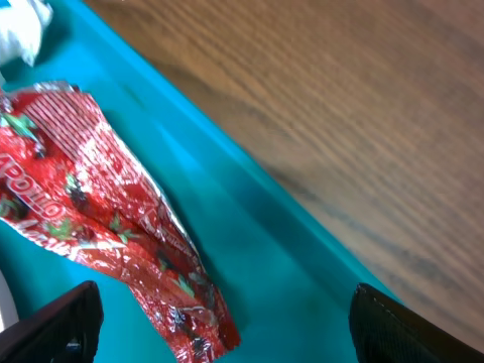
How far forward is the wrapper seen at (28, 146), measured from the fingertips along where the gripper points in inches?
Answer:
1.8 inches
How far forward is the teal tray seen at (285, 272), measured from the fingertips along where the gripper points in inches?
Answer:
1.5 inches
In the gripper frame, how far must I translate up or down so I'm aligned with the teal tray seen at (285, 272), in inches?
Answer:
0.9 inches down
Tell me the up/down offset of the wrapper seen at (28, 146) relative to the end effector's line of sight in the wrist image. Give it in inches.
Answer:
1.2 inches up
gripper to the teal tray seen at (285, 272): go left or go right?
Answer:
right
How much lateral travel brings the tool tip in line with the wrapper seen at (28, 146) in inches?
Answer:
2.9 inches left
